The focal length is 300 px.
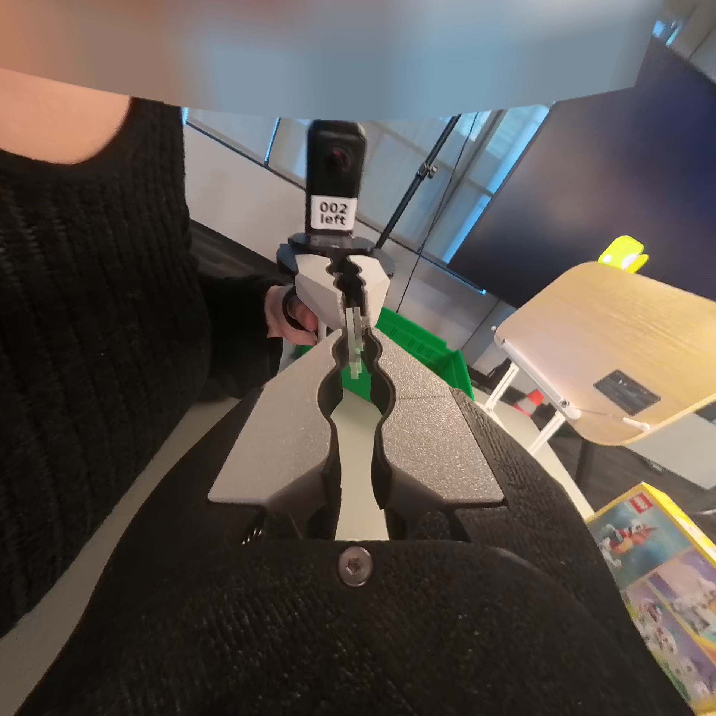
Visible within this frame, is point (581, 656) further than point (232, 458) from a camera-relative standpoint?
No

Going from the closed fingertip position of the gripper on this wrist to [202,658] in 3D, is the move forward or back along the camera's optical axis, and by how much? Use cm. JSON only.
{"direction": "back", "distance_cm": 11.2}

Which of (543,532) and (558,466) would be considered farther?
(558,466)

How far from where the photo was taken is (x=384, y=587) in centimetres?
4.8

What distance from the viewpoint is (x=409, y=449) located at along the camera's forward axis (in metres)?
0.075

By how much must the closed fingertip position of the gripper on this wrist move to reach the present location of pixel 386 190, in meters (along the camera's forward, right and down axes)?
(2.476, 0.250, -1.450)

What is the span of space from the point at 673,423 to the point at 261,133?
509.3cm

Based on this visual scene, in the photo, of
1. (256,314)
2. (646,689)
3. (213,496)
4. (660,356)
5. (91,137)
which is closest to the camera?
(646,689)

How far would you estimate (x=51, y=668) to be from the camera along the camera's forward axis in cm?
4.3

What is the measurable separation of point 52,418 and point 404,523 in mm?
327

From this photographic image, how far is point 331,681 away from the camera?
39 mm

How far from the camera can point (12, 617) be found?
0.134m

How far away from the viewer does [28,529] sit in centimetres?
13.0

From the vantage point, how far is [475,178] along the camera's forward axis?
8.303 ft

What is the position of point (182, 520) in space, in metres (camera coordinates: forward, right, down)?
(0.061, -0.036, 0.033)

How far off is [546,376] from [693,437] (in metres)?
4.531

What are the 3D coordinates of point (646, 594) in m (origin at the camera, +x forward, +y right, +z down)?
(0.360, 0.346, 0.284)

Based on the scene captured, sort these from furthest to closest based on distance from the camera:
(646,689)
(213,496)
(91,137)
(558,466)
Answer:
(558,466), (91,137), (213,496), (646,689)

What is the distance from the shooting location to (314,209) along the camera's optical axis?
259mm

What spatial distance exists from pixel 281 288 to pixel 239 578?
27.3 cm

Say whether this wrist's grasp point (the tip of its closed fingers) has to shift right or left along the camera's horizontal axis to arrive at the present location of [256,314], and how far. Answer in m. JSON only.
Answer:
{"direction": "left", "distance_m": 0.104}

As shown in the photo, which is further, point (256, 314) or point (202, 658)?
point (256, 314)

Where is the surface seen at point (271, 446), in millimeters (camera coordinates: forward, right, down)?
(77, -22, 22)

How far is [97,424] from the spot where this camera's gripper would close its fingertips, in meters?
0.144

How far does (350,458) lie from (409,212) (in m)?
2.721

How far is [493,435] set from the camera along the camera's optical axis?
0.260ft

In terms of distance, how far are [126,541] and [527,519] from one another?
0.257ft
